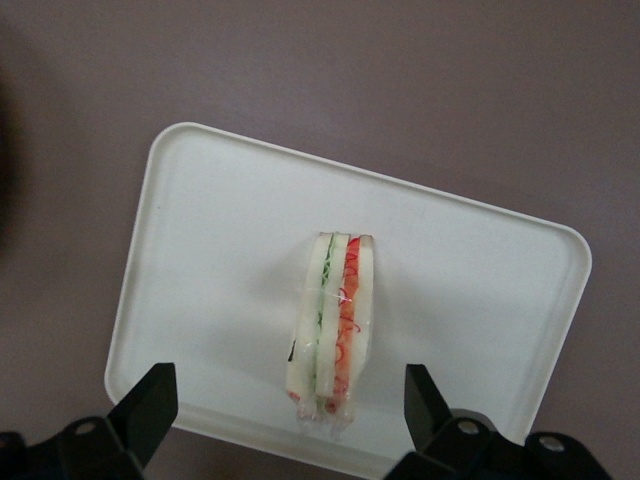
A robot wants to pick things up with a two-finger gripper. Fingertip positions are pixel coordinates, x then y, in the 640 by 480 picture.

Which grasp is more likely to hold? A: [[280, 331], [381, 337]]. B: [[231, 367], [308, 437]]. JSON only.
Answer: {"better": "A", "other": "misses"}

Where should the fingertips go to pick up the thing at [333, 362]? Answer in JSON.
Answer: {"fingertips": [[282, 326], [380, 339]]}

